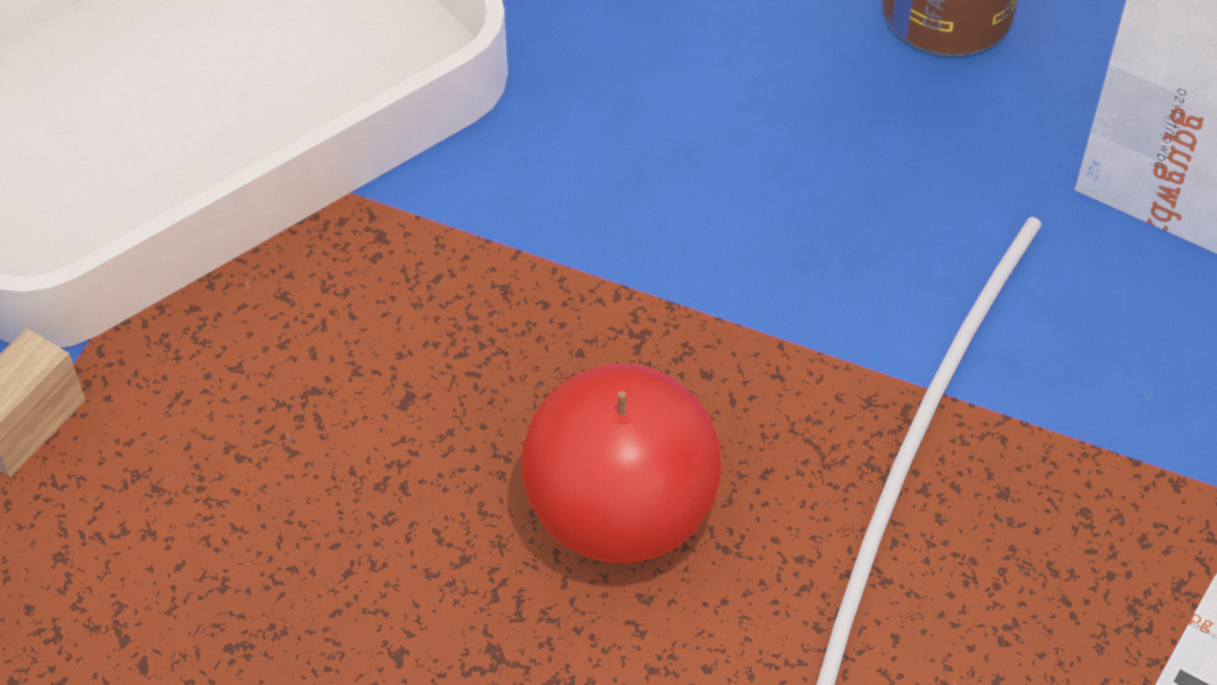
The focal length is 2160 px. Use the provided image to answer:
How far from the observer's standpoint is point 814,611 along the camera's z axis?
71.5 cm

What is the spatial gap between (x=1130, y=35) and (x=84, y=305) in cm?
37.9

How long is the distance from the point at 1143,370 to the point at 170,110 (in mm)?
381

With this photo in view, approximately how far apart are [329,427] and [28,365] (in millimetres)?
105

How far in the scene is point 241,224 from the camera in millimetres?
791

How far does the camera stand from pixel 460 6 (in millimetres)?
858

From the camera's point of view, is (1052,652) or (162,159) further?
(162,159)

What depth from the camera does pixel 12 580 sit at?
0.722 m

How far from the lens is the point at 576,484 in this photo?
2.245 ft

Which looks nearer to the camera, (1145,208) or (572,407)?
(572,407)

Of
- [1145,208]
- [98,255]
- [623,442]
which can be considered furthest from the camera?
[1145,208]

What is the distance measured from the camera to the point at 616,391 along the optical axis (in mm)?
694

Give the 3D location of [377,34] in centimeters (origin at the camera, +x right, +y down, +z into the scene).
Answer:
(-9.2, -12.3, 86.3)

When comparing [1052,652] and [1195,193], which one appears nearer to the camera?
[1052,652]

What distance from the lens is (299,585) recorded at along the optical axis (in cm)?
72.1

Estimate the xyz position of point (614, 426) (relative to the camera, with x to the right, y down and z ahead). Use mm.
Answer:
(2, 27, 685)

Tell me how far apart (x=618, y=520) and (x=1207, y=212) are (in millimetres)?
262

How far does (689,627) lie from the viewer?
712 mm

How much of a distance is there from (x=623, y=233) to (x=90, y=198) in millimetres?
201

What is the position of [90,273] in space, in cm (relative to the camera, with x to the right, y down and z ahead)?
(-18.1, -2.4, 75.6)

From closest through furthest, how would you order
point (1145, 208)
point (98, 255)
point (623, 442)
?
point (623, 442), point (98, 255), point (1145, 208)

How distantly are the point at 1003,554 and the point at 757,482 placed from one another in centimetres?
8.7

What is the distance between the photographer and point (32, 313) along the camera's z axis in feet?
2.492
